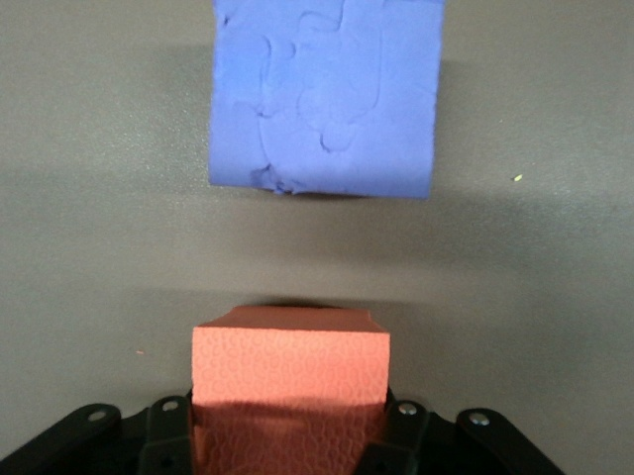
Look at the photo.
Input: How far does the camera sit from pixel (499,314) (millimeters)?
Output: Roughly 169 mm.
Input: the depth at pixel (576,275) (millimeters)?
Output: Roughly 166 mm.
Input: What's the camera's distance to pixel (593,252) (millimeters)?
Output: Roughly 165 mm.
